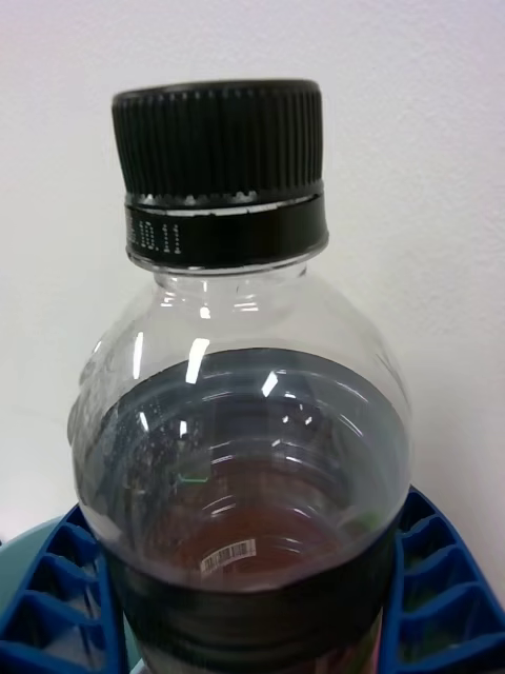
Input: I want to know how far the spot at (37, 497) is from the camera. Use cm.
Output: 45.5 centimetres
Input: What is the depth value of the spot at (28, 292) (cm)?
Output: 31.7 centimetres
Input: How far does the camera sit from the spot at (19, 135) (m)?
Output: 0.259 metres
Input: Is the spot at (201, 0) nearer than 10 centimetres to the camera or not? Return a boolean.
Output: false
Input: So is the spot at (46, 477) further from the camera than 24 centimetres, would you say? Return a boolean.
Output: true
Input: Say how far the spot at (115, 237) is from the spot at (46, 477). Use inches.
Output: 11.7 inches
